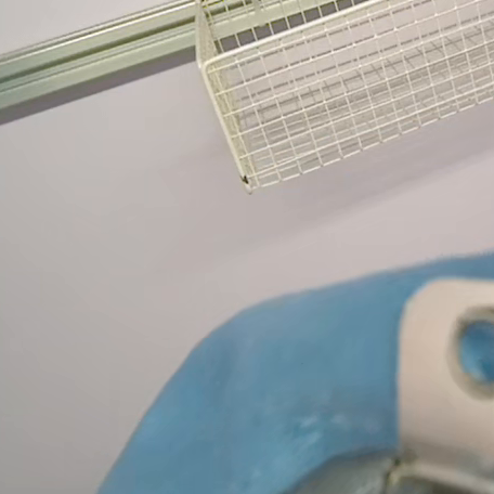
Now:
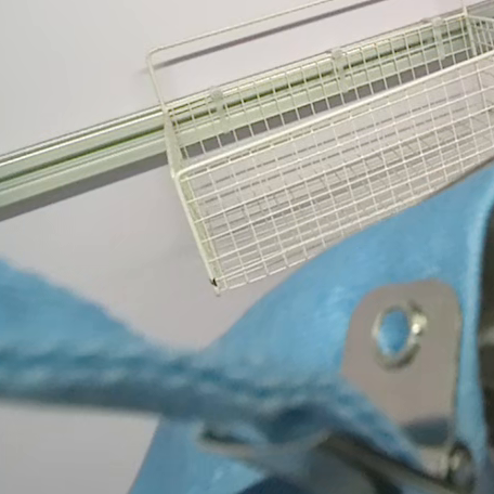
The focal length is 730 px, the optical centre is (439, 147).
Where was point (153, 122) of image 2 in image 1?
[185, 13]
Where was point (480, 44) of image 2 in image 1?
out of view
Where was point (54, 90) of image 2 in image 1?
out of view
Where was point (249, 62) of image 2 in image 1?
out of view
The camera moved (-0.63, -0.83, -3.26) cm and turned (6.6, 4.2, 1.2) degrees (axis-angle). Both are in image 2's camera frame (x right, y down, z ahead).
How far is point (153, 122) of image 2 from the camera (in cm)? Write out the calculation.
In image 1: (185, 13)
Lens distortion: small, but non-square pixels can throw off triangulation
Estimated depth: about 55.5 cm
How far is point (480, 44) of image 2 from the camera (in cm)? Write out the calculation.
In image 1: out of view, so can't triangulate
Estimated depth: about 64.6 cm
